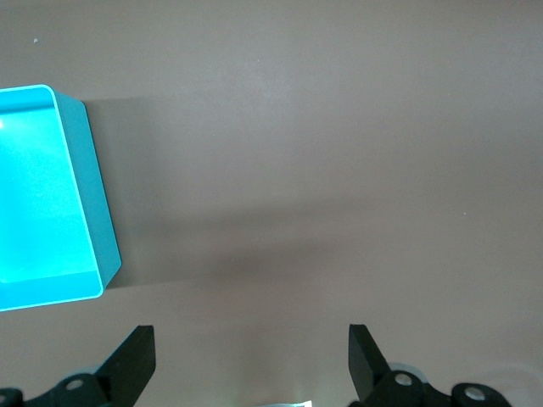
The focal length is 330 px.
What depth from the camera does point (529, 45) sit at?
55.1 centimetres

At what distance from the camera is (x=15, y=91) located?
1.426 ft

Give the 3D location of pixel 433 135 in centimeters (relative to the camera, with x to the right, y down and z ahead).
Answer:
(28.2, -12.7, 57.8)

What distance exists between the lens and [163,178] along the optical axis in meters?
0.57

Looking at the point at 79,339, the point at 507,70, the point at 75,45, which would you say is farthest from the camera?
the point at 79,339

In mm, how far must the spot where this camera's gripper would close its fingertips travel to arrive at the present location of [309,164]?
442

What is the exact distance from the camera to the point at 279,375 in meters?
0.68

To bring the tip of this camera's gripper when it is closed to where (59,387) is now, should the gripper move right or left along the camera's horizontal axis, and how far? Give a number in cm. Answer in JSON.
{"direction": "left", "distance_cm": 5.7}

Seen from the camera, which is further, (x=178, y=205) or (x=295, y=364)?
(x=295, y=364)

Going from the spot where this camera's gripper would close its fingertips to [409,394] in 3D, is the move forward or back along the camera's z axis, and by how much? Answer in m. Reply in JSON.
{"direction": "back", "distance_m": 0.067}

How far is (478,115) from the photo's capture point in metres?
0.57

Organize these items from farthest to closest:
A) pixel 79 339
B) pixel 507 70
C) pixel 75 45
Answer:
pixel 79 339 → pixel 507 70 → pixel 75 45

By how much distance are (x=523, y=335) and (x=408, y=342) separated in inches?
9.87

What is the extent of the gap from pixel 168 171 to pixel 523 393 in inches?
35.36

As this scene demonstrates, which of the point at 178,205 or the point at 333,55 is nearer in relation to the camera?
the point at 333,55

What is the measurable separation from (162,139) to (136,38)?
15.9 centimetres

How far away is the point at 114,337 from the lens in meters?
0.64

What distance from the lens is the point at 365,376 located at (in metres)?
0.12

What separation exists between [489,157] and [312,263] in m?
0.38

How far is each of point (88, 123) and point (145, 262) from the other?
0.26 meters

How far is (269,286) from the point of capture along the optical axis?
630 mm

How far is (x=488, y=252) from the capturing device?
64.0cm

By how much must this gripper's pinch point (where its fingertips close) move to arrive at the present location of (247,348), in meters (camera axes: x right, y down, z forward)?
(-0.044, 0.224, 0.496)

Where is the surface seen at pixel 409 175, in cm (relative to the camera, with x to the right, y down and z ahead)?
(24.5, -5.7, 59.3)

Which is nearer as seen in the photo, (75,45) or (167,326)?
(75,45)

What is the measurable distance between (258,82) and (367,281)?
42.0 centimetres

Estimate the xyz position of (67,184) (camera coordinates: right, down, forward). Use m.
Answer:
(-0.354, -0.039, 0.558)
